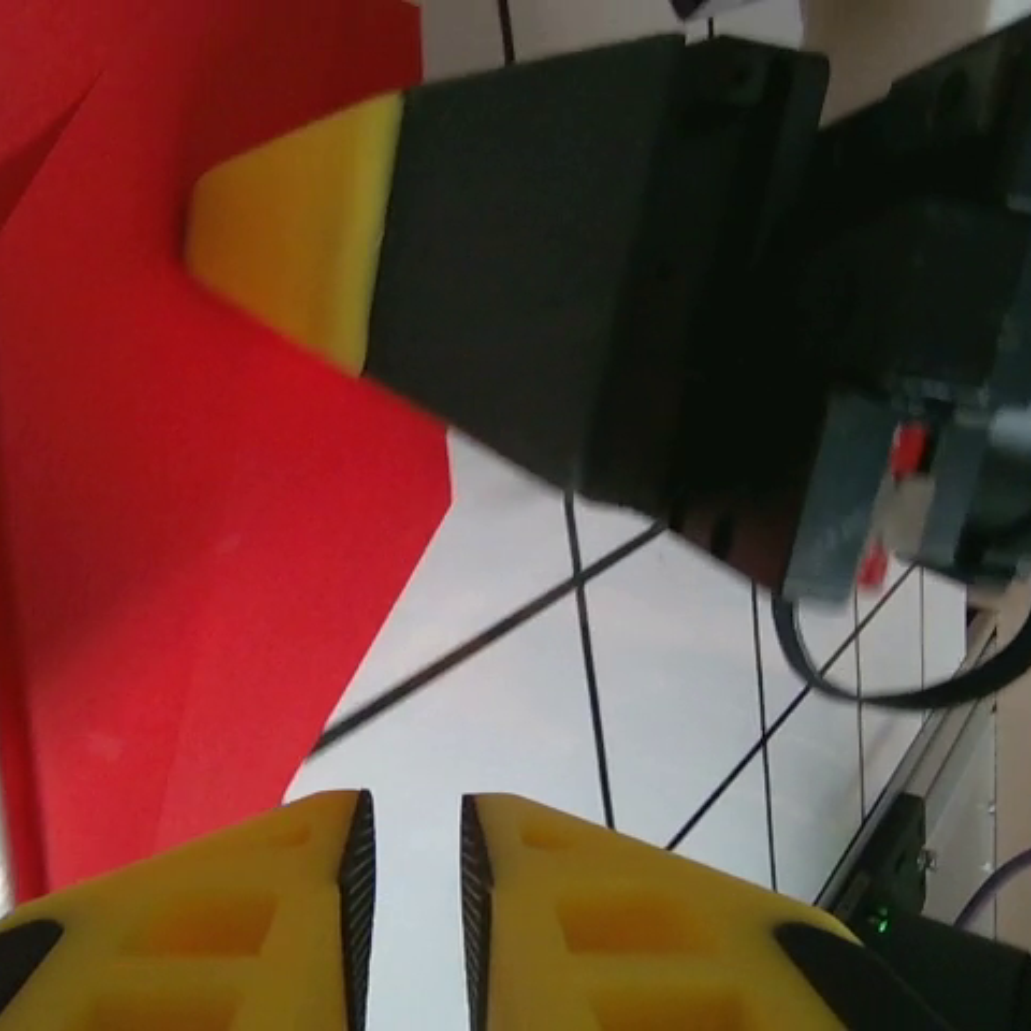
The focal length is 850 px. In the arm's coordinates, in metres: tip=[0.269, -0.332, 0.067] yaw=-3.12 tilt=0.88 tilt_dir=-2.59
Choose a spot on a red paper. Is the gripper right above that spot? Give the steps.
Red paper: at (207, 514)
Spot straight below the gripper: (149, 719)
Gap right in the picture ~ 0.010 m
Gap up in the picture ~ 0.032 m
Picture right, in the arm's axes = (cos(yaw), sin(yaw)) = (cos(-3.12), sin(-3.12)) = (-1.000, -0.022)
Picture up, in the arm's axes = (-sin(yaw), cos(yaw)) = (0.022, -1.000)
Move = gap right * picture right + gap up * picture up = 0.010 * (-1.000, -0.022) + 0.032 * (0.022, -1.000) = (-0.009, -0.032) m
Target = tip + move = (0.269, -0.332) + (-0.009, -0.032) = (0.260, -0.364) m
Distance to move = sqrt((-0.009)**2 + (-0.032)**2) = 0.033 m
Lined up (within 0.02 m)? 0.033 >= 0.02, so no
